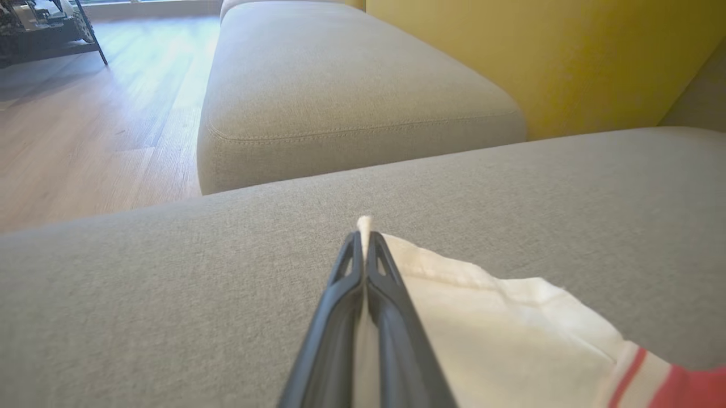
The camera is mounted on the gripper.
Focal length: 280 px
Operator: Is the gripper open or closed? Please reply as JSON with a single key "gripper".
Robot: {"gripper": "closed"}
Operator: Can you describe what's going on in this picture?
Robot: A dark gripper is pinching the edge of a white cloth with red at one end, which lies on a grey upholstered sofa near a wood-look floor.
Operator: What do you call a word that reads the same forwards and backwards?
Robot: A palindrome
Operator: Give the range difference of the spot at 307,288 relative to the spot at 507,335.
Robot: Around 1.4 in.
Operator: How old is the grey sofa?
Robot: I can't tell the sofa's age from a photo.
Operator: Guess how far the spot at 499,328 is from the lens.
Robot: Around 4.7 in.
